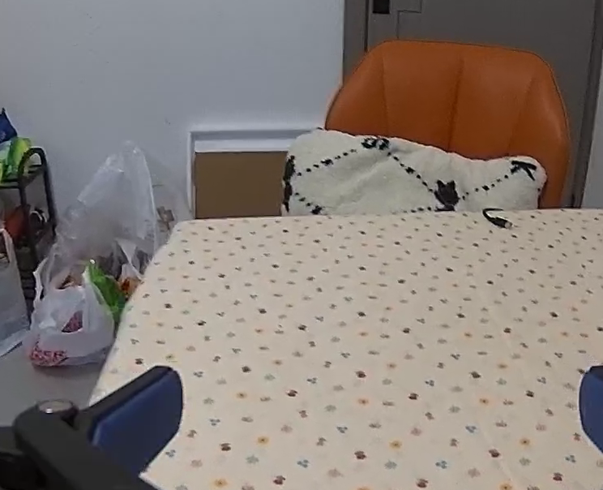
So how far is the surface at (443, 8) from the surface at (420, 349)? Tell me briefly.

Roughly 158.0 centimetres in a straight line.

From this vantage point, how far off is the surface at (443, 8)? Tell me briefly.

It's 178.2 centimetres away.

Which one is closer up, the surface at (165, 281) or the surface at (420, 349)? Tell me briefly.

Pretty sure it's the surface at (420, 349).

what is distance of the surface at (87, 2) to the camera
Tell me briefly.

Looks like 174.6 centimetres.

